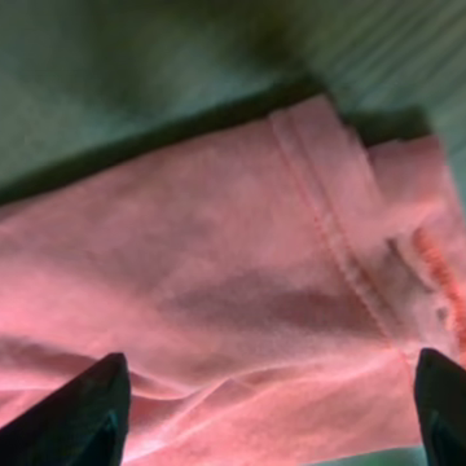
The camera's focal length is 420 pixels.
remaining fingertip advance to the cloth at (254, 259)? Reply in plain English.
The approach-axis offset between the TCP and the cloth is 6.2 cm.
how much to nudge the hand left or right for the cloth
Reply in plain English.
To be in line with the cloth, the fingertips should slide 0.6 cm to the left.
